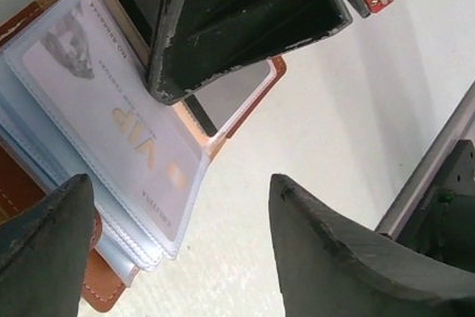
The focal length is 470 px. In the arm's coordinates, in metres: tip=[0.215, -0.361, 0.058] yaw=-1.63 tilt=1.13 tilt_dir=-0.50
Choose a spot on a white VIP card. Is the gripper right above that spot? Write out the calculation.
White VIP card: at (139, 148)
Spot straight below the gripper: (121, 182)
Offset right in the picture ≈ 0.010 m
Offset up in the picture ≈ 0.014 m
Picture right, in the arm's axes = (cos(yaw), sin(yaw)) = (cos(-1.63), sin(-1.63)) = (-0.059, -0.998)
Picture up, in the arm's axes = (-sin(yaw), cos(yaw)) = (0.998, -0.059)
Move = offset right × picture right + offset up × picture up = 0.010 × (-0.059, -0.998) + 0.014 × (0.998, -0.059) = (0.013, -0.011) m
Target = tip + move = (0.215, -0.361) + (0.013, -0.011) = (0.228, -0.372) m
Distance to move = √(0.013² + (-0.011)²) = 0.017 m
Lined up (within 0.02 m)? 0.017 < 0.02, so yes
